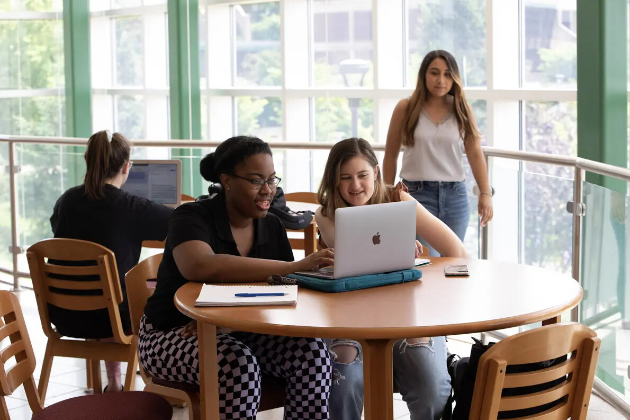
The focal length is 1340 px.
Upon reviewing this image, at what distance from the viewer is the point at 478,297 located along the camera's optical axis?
3721 millimetres

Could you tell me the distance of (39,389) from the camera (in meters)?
5.59

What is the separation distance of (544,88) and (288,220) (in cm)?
368

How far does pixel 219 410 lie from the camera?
3887mm

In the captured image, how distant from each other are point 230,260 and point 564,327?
1.29 metres

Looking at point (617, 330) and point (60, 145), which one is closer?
point (617, 330)

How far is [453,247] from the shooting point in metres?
4.82

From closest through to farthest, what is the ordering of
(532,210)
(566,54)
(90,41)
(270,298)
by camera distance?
1. (270,298)
2. (532,210)
3. (566,54)
4. (90,41)

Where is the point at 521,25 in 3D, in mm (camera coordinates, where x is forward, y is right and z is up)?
(9717, 1498, 1335)

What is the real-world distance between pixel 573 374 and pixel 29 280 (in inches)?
286

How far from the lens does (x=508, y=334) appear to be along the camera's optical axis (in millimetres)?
7090

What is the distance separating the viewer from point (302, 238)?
27.9 feet

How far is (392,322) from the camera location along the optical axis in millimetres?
3301

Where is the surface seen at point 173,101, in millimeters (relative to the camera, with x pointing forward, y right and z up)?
(12819, -1354, 1038)

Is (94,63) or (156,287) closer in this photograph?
(156,287)

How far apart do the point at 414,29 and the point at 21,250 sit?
3697mm

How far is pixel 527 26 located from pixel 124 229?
15.4 ft

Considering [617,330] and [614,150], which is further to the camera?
[614,150]

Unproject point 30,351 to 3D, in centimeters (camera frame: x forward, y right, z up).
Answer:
(386, -82, -41)

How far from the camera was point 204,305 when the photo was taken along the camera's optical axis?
363cm

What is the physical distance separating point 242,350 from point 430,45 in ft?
24.1

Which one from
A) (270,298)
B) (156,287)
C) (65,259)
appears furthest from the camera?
(65,259)

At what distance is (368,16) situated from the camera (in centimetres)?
1156
